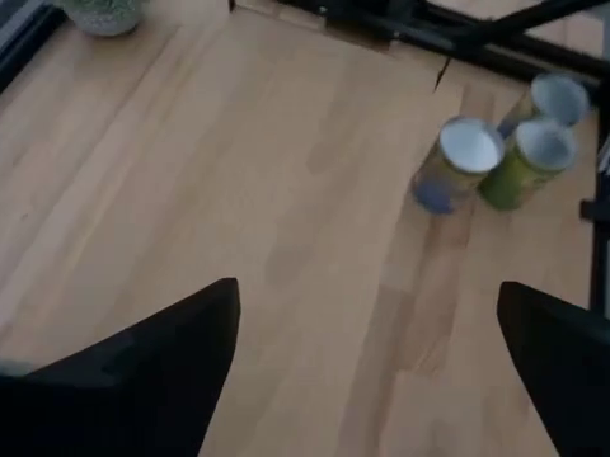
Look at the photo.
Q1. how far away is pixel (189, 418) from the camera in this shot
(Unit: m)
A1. 0.08 m

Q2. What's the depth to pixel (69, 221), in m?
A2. 0.45 m

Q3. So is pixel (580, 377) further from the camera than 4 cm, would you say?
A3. yes

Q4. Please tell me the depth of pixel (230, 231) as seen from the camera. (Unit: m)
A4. 0.30 m

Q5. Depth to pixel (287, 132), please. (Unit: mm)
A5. 331 mm

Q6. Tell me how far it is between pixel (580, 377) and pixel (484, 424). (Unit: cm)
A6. 38 cm

